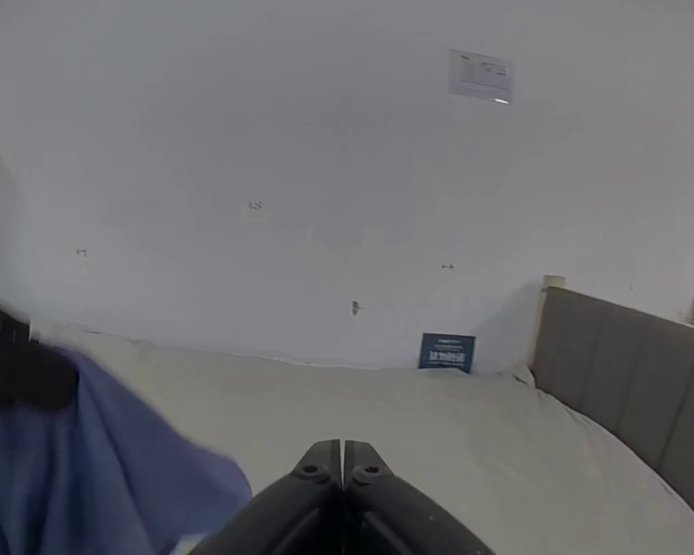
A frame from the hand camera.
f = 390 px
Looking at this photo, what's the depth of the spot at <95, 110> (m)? roughly 1.111 metres
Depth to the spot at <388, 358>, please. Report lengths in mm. roughly 1200 millimetres
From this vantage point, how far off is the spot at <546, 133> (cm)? roughly 112.9 centimetres
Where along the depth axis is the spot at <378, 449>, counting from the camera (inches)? roughly 26.5 inches
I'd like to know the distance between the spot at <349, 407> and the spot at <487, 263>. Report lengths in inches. roughly 25.3 inches
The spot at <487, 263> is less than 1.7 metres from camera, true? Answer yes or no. yes
